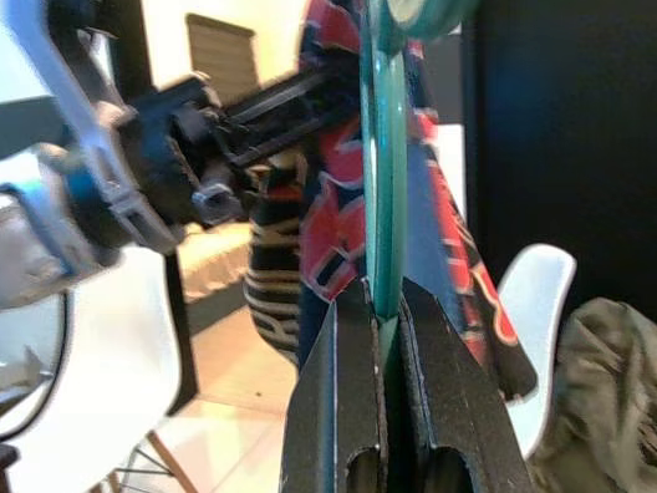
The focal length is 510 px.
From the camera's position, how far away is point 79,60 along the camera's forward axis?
0.568 feet

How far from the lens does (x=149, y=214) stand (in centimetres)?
18.6

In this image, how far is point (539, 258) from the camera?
96.2 centimetres

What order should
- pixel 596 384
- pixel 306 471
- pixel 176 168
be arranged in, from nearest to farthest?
1. pixel 306 471
2. pixel 176 168
3. pixel 596 384

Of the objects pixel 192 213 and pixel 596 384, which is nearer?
pixel 192 213

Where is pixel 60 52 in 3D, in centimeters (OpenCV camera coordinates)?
(-9.0, -6.5, 16.6)

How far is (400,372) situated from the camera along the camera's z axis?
8.1cm

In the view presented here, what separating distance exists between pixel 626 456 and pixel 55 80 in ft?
3.523

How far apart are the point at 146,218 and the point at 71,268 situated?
45 millimetres

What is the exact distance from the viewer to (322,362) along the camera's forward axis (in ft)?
0.253

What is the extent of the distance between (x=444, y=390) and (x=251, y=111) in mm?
140

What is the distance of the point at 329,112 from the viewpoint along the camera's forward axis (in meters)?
0.184

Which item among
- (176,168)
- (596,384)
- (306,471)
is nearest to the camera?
(306,471)

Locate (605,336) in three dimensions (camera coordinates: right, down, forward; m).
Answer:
(0.565, 0.184, 1.024)

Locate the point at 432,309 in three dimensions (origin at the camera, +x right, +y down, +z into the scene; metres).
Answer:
(0.017, 0.010, 0.085)

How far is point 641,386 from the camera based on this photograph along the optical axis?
948 mm

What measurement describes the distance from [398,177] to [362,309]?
0.074 ft

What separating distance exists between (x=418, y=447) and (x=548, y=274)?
945mm

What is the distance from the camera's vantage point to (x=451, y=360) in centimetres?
7.7

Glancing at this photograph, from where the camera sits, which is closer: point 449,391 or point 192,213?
point 449,391

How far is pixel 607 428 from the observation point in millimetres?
939

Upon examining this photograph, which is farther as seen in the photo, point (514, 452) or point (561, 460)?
point (561, 460)

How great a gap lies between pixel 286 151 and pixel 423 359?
131 mm
